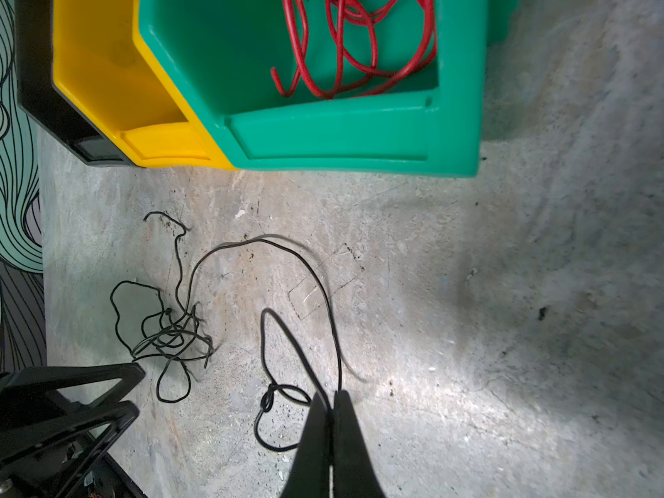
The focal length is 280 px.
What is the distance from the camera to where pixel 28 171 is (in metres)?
0.55

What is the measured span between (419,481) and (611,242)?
12.7 centimetres

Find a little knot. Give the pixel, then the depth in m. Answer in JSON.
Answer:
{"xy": [270, 399], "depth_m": 0.193}

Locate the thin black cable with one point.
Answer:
(172,338)

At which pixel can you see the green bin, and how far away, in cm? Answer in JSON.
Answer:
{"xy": [351, 142], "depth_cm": 10.7}

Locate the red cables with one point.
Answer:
(351, 56)

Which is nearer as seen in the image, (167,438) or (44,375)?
(44,375)

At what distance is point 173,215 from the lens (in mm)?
254

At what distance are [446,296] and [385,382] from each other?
5.3 centimetres

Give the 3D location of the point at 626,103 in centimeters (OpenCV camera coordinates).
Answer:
(9.6, -4.5, 9.2)

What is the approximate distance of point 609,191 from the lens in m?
0.10

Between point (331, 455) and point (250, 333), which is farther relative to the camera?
point (250, 333)

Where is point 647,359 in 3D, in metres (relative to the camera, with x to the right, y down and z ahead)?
(0.103, 0.034, 0.092)

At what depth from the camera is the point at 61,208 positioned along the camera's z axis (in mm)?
446

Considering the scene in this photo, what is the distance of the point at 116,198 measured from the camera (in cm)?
32.3

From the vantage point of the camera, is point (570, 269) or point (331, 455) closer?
point (331, 455)

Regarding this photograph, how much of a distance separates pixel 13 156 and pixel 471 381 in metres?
0.82

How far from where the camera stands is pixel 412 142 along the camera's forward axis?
3.69 inches

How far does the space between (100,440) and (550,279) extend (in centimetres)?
27.7

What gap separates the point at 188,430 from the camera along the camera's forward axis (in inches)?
10.07

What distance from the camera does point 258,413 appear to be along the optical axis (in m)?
0.20
